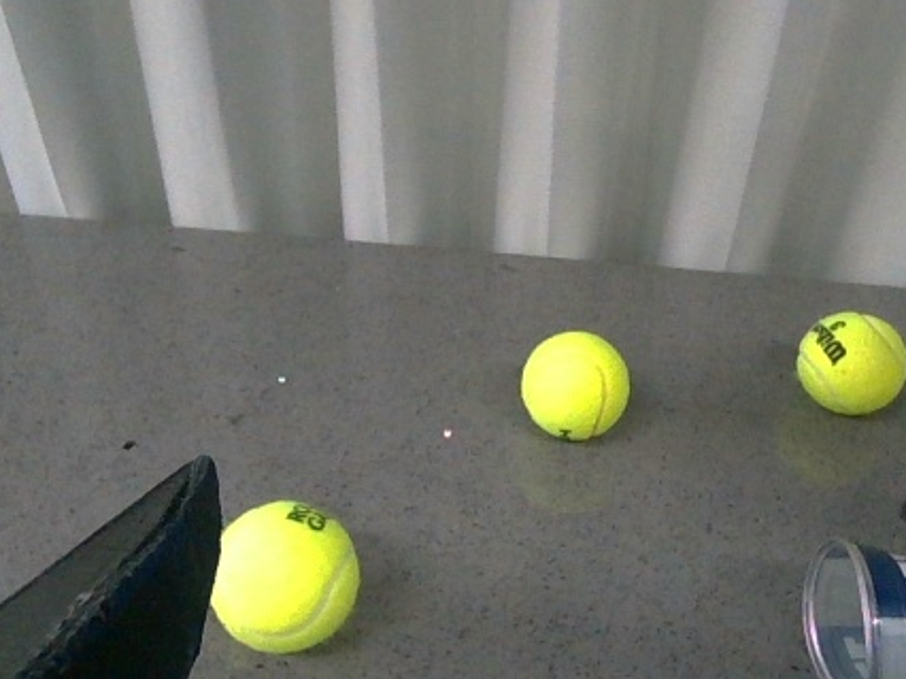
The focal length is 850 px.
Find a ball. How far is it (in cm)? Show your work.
Pixel: (286, 582)
Edges: (274, 651), (300, 503)
Apparent size = √((300 - 274)² + (651 - 503)²) = 150 px
Physical size ≈ 6.4 cm
Depth = focal length · physical size / apparent size = 850 · 6.4 / 150 = 36.3 cm
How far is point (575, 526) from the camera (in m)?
0.470
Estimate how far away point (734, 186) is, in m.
0.684
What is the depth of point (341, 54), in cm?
65.0
